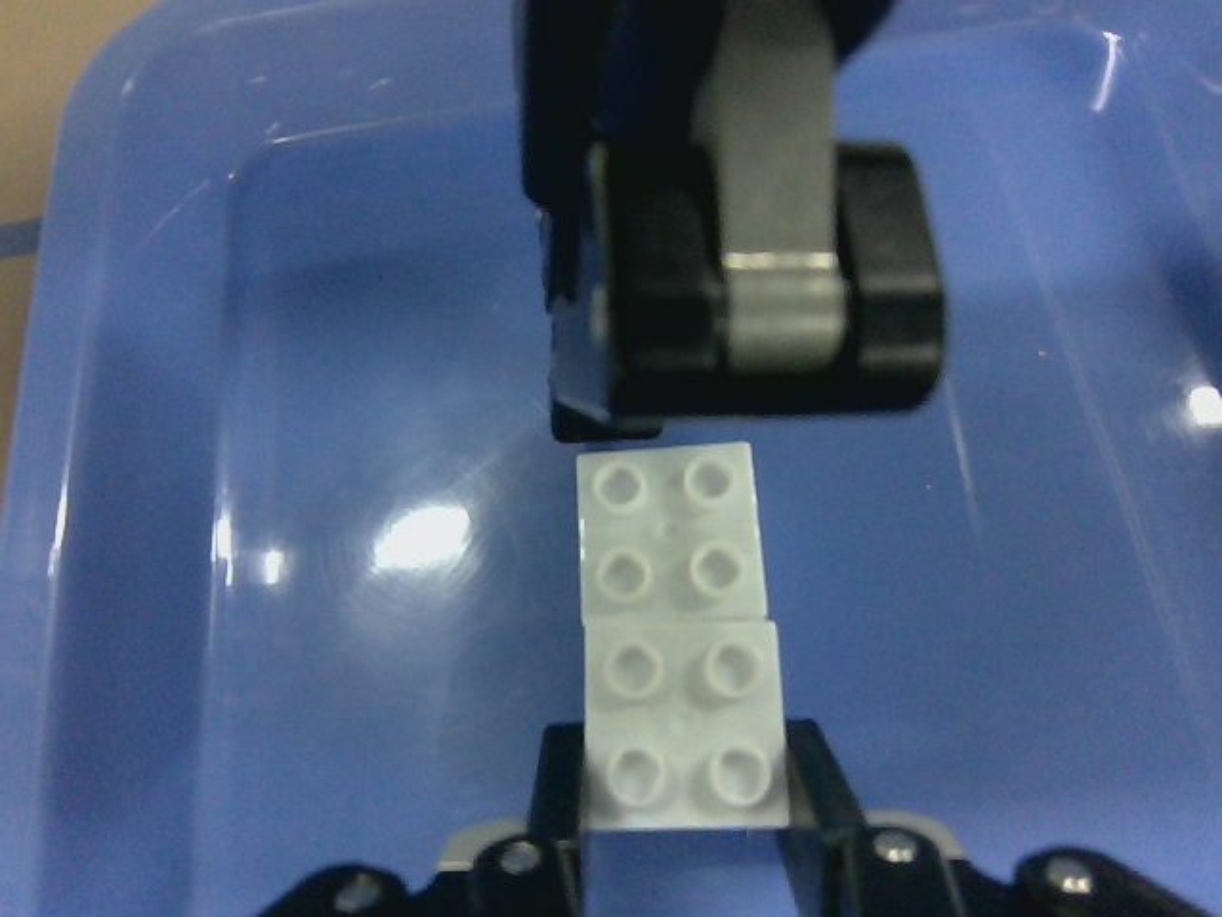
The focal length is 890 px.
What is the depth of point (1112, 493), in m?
0.171
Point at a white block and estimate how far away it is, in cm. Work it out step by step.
Pixel: (669, 514)
Edges: (581, 537), (756, 530)
Apparent size = √((756 − 581)² + (537 − 530)²) = 175 px
True size ≈ 3.0 cm
Depth = focal length × true size / apparent size = 890 × 3.0 / 175 = 15.3 cm
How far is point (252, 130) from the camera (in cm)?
21.5
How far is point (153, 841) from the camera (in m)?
0.158
